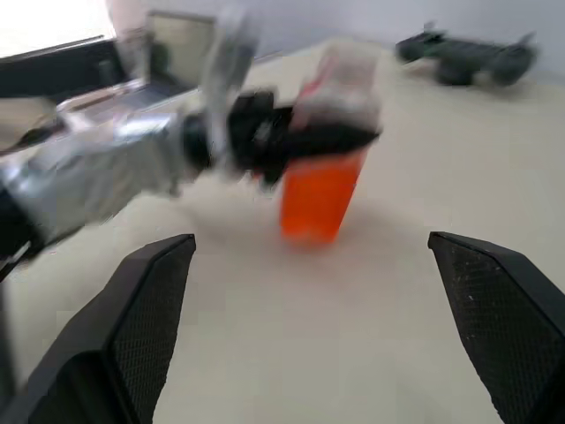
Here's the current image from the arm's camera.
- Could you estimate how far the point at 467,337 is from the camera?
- Around 8.2 centimetres.
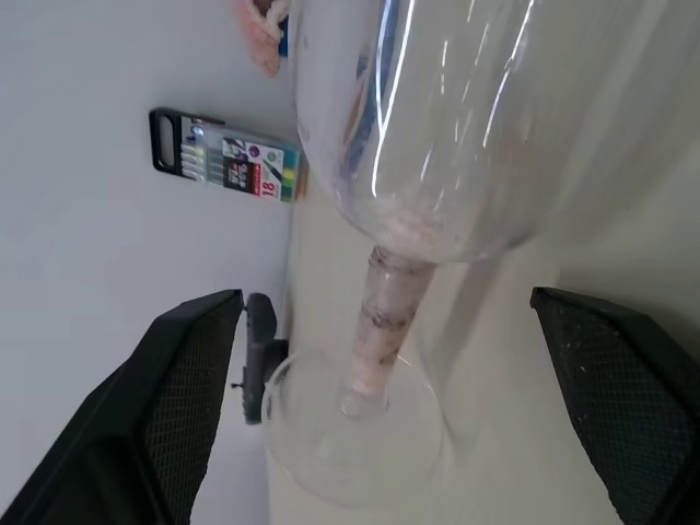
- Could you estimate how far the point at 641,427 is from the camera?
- Around 6.4 centimetres.
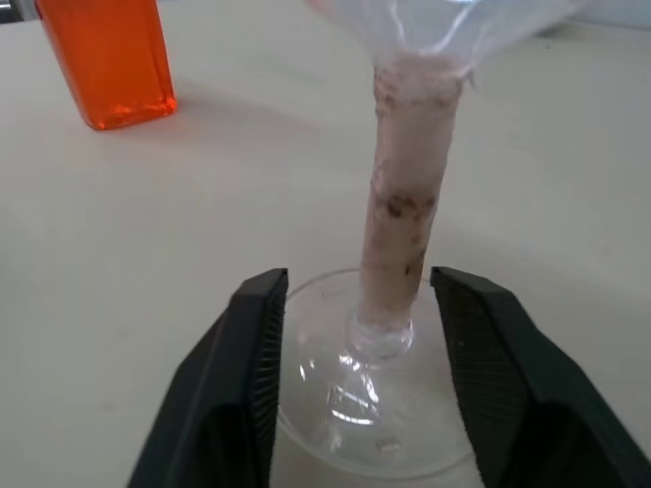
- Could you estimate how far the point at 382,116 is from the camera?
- Around 7.1 centimetres.
